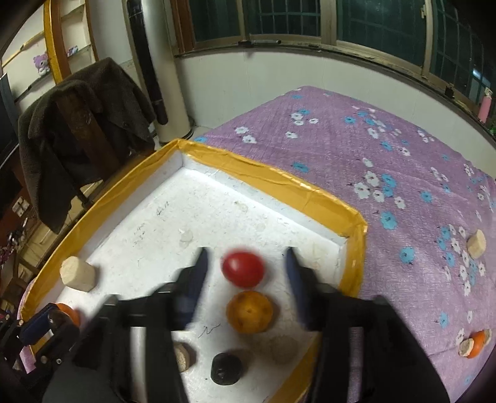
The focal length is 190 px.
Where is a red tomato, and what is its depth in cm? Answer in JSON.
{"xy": [243, 269], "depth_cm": 12.6}
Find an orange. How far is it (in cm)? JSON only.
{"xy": [250, 311], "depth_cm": 10.6}
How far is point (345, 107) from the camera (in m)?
0.328
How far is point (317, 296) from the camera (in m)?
0.073
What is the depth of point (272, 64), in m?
0.984
